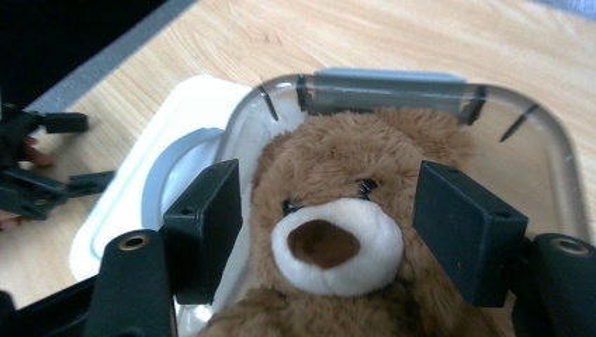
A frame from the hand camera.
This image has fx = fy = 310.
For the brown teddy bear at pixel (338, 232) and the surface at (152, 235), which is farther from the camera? The brown teddy bear at pixel (338, 232) is more distant.
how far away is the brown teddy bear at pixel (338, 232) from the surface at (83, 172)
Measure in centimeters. Just about 32.8 centimeters.
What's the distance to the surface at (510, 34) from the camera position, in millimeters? Close to 314 millimeters.
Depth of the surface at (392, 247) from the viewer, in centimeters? Looks like 14.0 centimeters.
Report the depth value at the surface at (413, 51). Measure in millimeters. The depth is 326 millimeters.
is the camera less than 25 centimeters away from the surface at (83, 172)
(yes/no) no
